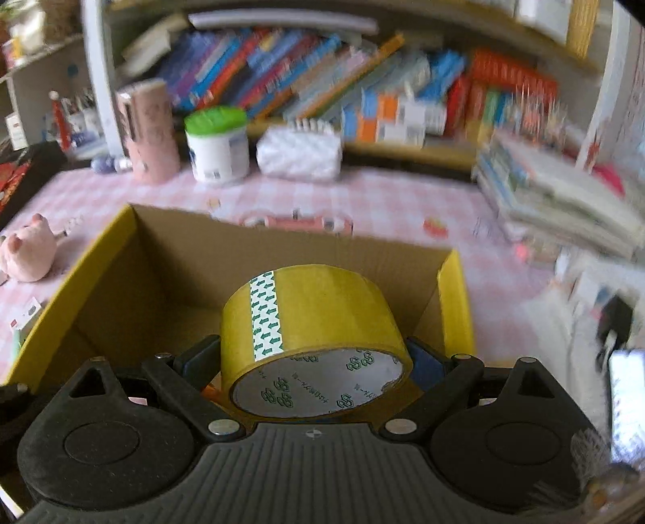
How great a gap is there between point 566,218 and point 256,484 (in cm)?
44.1

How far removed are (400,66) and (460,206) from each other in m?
0.270

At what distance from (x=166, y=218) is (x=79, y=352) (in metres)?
0.118

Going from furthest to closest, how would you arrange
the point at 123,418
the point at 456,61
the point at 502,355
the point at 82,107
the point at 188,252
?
the point at 82,107 → the point at 456,61 → the point at 502,355 → the point at 188,252 → the point at 123,418

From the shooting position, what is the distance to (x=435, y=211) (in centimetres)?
41.9

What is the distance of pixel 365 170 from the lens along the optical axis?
19.18 inches

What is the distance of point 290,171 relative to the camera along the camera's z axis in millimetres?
433

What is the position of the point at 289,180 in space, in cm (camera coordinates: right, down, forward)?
(-3.3, -13.5, 45.1)

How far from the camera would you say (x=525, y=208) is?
1.017ft

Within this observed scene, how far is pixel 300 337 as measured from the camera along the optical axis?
0.094 meters

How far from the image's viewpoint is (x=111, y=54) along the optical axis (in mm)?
352

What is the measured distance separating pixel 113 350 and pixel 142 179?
34.2cm

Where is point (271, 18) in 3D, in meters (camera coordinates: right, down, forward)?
(-0.063, -0.403, 0.360)

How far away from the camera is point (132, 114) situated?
34.8 cm

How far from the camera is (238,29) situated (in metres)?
0.398

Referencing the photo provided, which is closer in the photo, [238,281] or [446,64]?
[238,281]

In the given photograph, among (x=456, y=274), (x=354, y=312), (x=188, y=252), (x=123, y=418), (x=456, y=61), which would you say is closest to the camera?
(x=123, y=418)

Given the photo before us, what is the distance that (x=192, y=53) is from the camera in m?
0.426

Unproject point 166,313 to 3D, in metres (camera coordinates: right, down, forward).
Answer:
(-0.141, 0.044, 0.270)

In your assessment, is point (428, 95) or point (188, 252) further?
point (428, 95)

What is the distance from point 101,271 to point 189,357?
135mm

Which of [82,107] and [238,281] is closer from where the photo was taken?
[238,281]

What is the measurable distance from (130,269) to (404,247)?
0.206 m
